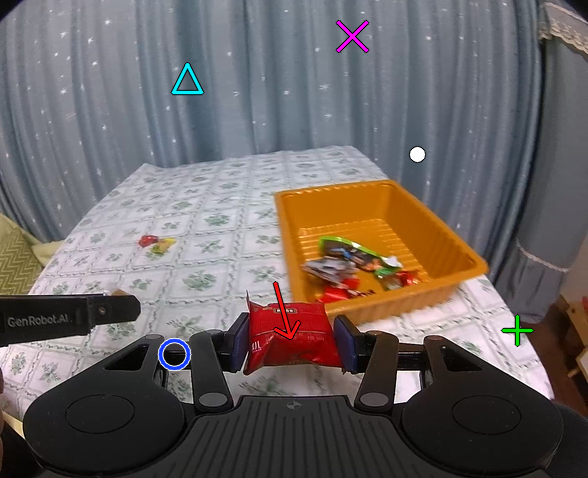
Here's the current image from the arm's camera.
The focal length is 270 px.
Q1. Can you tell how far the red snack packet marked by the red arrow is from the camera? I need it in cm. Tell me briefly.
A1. About 12.3cm.

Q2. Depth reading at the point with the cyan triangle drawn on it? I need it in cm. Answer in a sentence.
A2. It's roughly 76.2cm from the lens.

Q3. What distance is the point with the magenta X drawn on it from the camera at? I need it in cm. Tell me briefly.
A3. About 69.3cm from the camera.

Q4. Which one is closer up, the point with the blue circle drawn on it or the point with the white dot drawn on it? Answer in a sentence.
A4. Going with the point with the blue circle drawn on it.

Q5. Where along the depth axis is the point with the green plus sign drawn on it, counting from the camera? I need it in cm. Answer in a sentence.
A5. It's about 23.8cm away.

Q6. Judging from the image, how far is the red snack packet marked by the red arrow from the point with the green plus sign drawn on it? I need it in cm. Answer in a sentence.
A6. I get 29.8cm.

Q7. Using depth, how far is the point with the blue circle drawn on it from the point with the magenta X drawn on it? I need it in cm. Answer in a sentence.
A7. The distance is about 101.2cm.

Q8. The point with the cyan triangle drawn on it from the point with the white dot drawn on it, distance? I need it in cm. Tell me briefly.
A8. About 88.8cm, straight-line.

